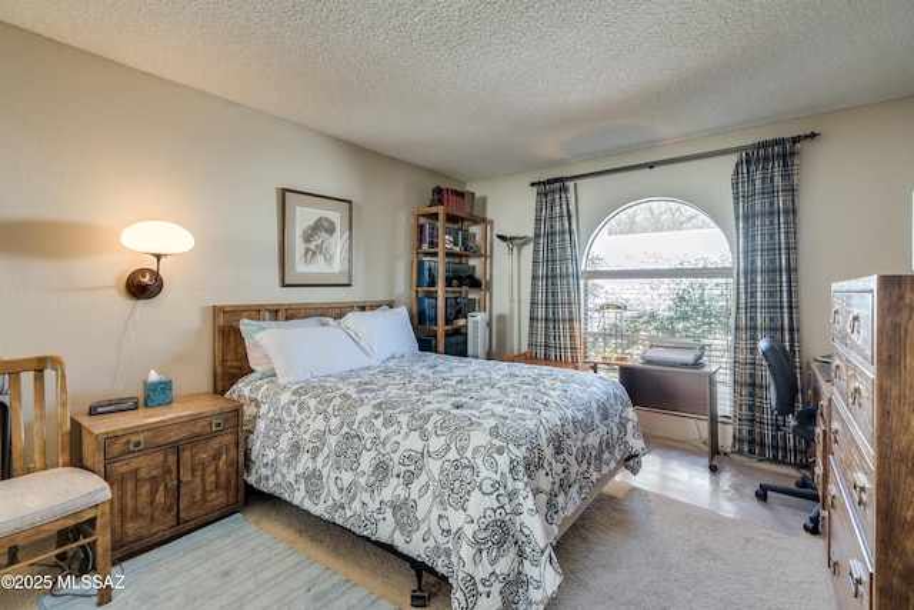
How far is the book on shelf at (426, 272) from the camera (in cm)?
434.2
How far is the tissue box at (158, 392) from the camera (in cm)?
237.9
